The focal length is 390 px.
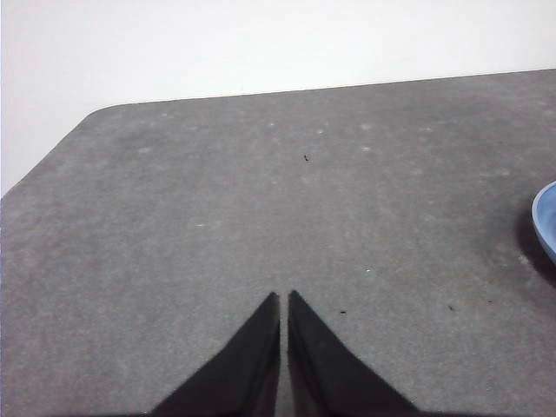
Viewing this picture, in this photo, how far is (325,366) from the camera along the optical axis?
0.260ft

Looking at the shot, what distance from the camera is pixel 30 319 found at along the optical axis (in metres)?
0.283

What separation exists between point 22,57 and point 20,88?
51 mm

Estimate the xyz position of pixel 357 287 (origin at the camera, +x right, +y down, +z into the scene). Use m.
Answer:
(0.054, 0.058, 0.290)

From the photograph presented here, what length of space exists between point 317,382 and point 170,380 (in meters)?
0.190

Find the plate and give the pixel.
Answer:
(547,221)

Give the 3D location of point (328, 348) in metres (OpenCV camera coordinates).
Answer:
(0.010, 0.030, 0.086)

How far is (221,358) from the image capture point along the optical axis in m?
0.083

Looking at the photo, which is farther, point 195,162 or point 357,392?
point 195,162

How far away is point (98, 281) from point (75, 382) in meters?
0.091

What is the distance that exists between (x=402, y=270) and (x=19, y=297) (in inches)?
11.53

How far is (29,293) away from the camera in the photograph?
0.306m

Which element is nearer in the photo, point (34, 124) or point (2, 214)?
point (2, 214)

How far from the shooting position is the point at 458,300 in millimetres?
275

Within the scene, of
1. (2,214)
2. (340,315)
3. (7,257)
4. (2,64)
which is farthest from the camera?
(2,64)

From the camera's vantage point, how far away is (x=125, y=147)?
538mm

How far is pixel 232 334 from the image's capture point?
261 mm

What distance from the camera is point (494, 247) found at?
1.045 feet
